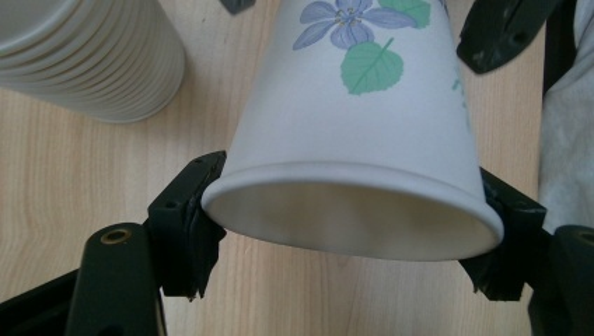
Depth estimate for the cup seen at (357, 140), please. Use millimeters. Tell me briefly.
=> The cup seen at (357, 140) sits 46 mm from the camera.
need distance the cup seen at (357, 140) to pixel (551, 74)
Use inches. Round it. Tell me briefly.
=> A straight line from the cup seen at (357, 140) to pixel (551, 74) would be 9 in long.
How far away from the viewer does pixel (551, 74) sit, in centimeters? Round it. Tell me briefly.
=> The estimated depth of pixel (551, 74) from the camera is 20 cm.
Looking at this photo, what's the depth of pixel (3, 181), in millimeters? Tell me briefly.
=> Pixel (3, 181) lies at roughly 167 mm from the camera.
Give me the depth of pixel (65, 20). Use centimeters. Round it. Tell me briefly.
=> The range from the camera to pixel (65, 20) is 9 cm.
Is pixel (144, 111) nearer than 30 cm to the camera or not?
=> yes
